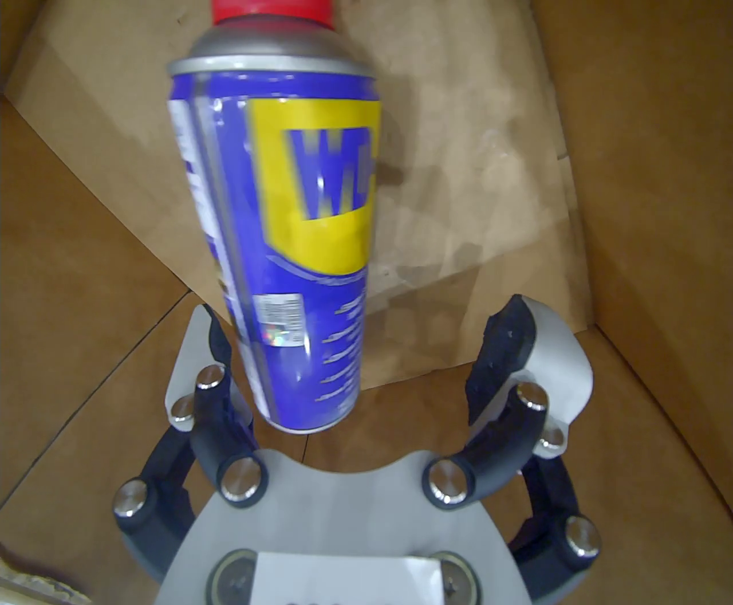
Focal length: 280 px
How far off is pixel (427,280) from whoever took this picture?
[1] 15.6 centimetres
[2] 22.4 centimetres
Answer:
1
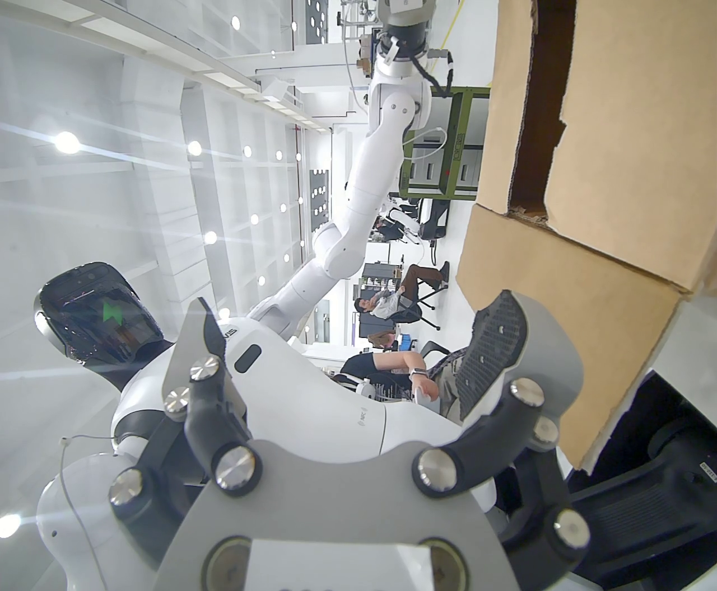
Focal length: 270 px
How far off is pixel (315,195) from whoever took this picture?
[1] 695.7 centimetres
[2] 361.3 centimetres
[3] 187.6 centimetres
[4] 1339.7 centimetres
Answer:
1
